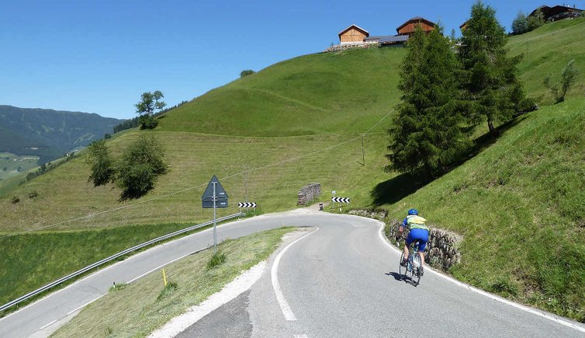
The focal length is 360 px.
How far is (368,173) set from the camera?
5150cm

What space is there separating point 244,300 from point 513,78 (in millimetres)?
31876

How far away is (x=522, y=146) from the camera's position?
14.6 m

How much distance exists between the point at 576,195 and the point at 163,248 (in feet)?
98.8

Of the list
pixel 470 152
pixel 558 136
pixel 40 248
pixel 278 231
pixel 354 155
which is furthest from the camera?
pixel 354 155

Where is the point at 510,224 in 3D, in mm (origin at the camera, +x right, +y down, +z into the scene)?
(6240, 1579, 10188)

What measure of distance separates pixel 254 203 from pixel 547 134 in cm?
3455

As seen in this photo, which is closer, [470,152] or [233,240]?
[233,240]

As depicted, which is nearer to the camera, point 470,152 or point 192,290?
point 192,290

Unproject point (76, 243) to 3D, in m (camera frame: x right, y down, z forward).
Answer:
(-24.04, 8.29, 39.53)

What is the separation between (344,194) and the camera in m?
45.0

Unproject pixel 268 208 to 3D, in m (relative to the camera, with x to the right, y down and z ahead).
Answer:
(-3.23, 5.23, 46.97)

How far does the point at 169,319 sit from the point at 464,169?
20.6m

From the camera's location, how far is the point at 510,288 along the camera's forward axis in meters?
7.92

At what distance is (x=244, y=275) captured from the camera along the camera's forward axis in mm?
10102

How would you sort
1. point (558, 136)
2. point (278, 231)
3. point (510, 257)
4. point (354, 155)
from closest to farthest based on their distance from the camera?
point (510, 257), point (558, 136), point (278, 231), point (354, 155)

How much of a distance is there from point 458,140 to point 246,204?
81.0ft

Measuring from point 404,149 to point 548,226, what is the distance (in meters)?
22.6

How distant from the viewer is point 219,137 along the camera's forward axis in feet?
243

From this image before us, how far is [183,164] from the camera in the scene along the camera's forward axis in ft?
208

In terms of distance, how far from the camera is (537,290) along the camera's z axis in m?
7.53

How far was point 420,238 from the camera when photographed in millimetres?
9242

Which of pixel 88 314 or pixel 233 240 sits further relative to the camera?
pixel 233 240
